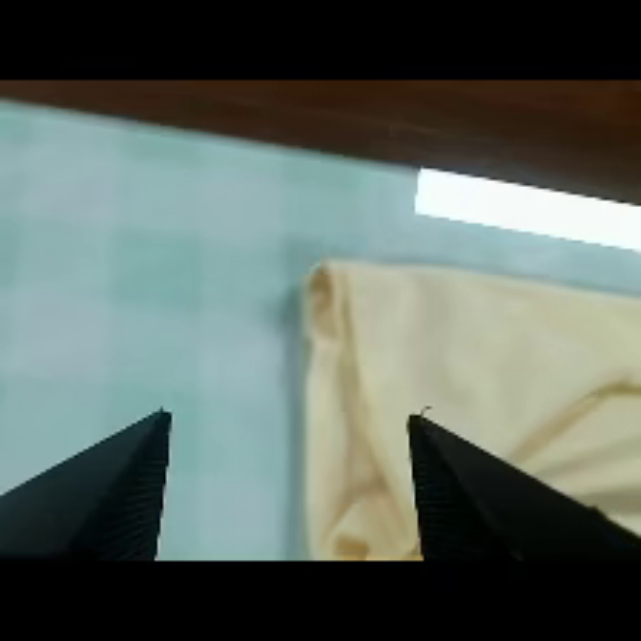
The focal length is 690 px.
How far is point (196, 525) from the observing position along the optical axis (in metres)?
0.274

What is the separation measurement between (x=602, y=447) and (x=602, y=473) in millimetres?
12

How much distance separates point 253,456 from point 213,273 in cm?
8.4

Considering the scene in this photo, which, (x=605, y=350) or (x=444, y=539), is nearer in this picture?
(x=444, y=539)

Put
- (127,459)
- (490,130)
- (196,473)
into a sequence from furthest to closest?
1. (490,130)
2. (196,473)
3. (127,459)

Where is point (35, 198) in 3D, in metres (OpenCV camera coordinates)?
(-0.116, -0.059, 0.303)

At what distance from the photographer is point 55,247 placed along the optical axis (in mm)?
298

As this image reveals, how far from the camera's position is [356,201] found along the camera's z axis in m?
0.346

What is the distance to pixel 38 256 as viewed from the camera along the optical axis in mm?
295

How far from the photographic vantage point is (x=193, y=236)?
316mm

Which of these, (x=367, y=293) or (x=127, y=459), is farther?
(x=367, y=293)

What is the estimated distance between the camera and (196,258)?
0.312 m

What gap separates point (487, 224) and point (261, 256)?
12.6 centimetres

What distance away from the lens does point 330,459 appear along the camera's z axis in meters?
0.296

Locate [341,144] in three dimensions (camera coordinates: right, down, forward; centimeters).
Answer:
(2.3, -9.8, 35.9)

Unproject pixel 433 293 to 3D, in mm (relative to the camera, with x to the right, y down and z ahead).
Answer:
(66, -19, 337)

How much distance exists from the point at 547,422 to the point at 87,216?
23.5 cm

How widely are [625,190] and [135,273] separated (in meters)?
0.286

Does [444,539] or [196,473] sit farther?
[196,473]

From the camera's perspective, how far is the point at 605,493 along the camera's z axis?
326mm

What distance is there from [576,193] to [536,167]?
0.027 metres

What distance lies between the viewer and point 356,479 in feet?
0.972

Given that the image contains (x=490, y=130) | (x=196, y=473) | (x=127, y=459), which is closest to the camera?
(x=127, y=459)
